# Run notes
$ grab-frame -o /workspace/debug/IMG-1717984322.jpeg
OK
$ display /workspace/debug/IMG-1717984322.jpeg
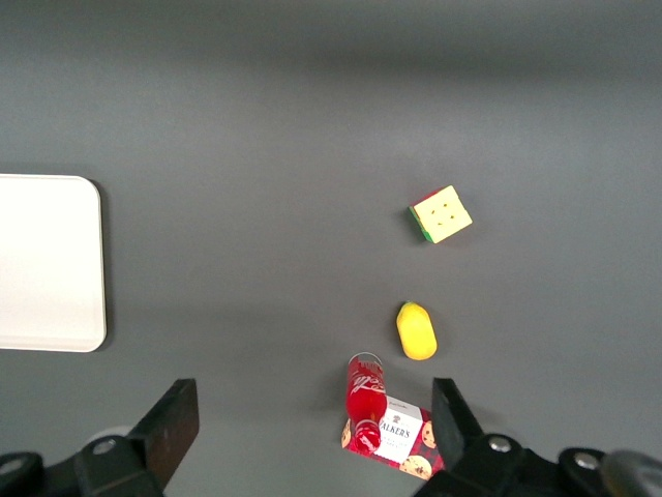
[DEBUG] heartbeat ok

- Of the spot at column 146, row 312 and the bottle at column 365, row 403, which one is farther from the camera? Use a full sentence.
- Of the bottle at column 365, row 403 and the spot at column 146, row 312, the one farther from the camera is the spot at column 146, row 312.
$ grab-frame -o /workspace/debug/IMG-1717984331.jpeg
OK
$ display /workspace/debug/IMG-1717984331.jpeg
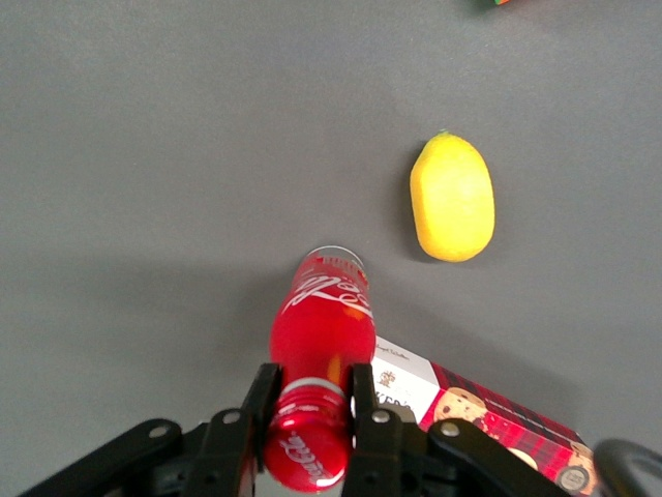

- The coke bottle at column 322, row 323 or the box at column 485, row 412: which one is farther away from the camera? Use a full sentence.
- Of the coke bottle at column 322, row 323 and the box at column 485, row 412, the one farther from the camera is the box.
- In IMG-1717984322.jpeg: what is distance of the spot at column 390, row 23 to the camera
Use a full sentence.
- The camera sees the spot at column 390, row 23 at a depth of 547 mm.
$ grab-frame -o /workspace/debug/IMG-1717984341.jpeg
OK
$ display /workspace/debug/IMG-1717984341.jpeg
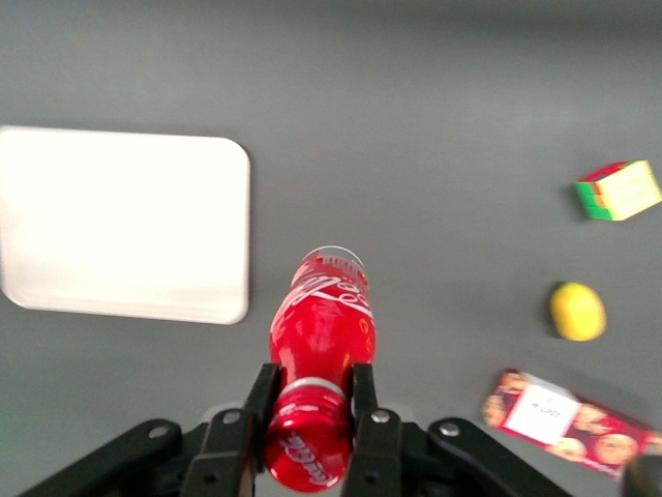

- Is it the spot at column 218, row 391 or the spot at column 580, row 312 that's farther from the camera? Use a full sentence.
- Of the two, the spot at column 218, row 391 and the spot at column 580, row 312, the farther is the spot at column 218, row 391.
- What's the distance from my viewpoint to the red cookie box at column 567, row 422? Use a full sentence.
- The distance between the camera and the red cookie box at column 567, row 422 comes out to 560 mm.
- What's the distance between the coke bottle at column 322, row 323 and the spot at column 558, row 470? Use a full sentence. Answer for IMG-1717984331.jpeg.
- The coke bottle at column 322, row 323 and the spot at column 558, row 470 sit about 247 mm from each other.
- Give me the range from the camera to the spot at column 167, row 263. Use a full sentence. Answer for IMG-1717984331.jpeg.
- From the lens, the spot at column 167, row 263 is about 294 mm away.
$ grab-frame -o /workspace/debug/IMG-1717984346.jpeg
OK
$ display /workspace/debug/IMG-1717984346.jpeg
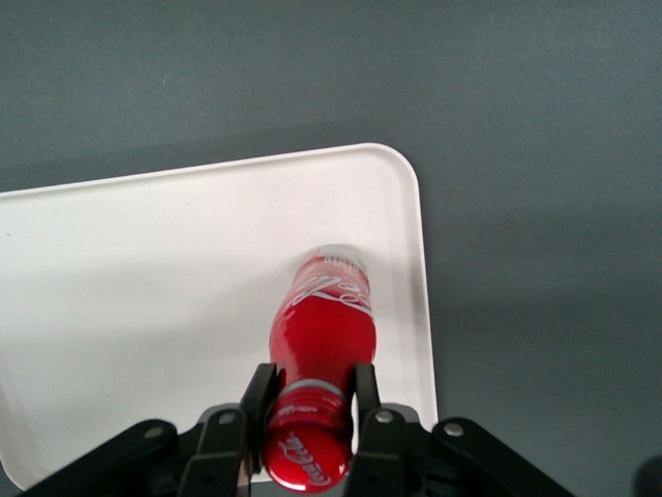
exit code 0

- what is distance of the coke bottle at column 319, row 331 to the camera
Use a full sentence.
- From the viewpoint of this photo, the coke bottle at column 319, row 331 is 163 mm away.
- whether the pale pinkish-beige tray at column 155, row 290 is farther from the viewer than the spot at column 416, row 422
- Yep.
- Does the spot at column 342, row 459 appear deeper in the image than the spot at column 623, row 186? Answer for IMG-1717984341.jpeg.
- Nope.
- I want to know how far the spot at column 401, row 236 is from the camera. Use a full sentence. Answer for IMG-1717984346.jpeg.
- The spot at column 401, row 236 has a depth from the camera of 299 mm.
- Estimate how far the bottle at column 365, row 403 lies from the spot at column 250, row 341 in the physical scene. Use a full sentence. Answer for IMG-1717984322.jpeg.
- distance from the spot at column 250, row 341 to the bottle at column 365, row 403 is roughly 216 mm
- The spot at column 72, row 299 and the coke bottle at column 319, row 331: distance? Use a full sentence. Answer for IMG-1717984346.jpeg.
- The distance from the spot at column 72, row 299 to the coke bottle at column 319, row 331 is 257 mm.
